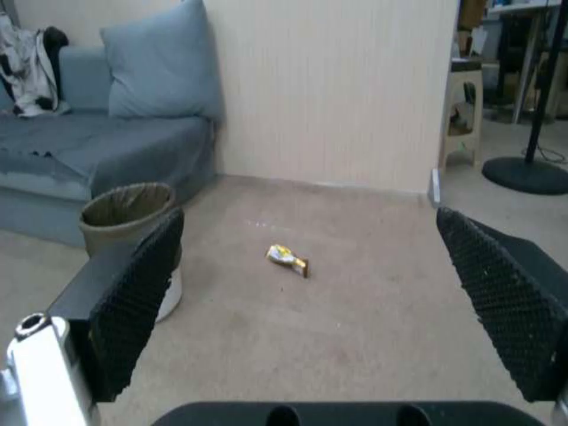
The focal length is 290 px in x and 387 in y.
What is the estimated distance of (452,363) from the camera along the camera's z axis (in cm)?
70.7

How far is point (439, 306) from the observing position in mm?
866

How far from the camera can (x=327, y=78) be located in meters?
1.475

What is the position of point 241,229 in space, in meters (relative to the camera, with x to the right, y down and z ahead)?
(-0.193, 0.056, 1.270)

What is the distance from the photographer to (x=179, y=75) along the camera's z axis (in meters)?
1.531

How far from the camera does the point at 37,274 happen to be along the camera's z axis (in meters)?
1.040

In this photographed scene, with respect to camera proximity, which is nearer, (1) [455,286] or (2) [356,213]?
(1) [455,286]

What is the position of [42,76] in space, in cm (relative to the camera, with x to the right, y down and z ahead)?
(-144.2, -60.6, 169.8)

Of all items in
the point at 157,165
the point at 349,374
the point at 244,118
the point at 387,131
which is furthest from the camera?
the point at 244,118

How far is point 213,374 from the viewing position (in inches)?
27.69

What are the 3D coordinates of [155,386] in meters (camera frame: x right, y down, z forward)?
(-0.306, 0.305, 0.675)

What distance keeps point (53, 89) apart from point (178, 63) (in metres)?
0.851

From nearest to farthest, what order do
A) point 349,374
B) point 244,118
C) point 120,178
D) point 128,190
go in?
point 349,374
point 128,190
point 120,178
point 244,118

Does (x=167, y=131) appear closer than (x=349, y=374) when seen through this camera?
No

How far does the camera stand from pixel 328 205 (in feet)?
4.713

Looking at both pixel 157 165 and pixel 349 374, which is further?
pixel 157 165

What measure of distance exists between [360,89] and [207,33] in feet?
2.721

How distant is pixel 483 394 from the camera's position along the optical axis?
25.33 inches

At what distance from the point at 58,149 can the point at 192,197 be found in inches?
23.36

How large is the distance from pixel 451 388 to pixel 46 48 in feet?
7.660

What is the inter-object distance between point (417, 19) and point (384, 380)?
3.875 feet

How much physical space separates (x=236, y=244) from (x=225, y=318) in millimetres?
352

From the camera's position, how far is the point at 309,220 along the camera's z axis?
4.334ft
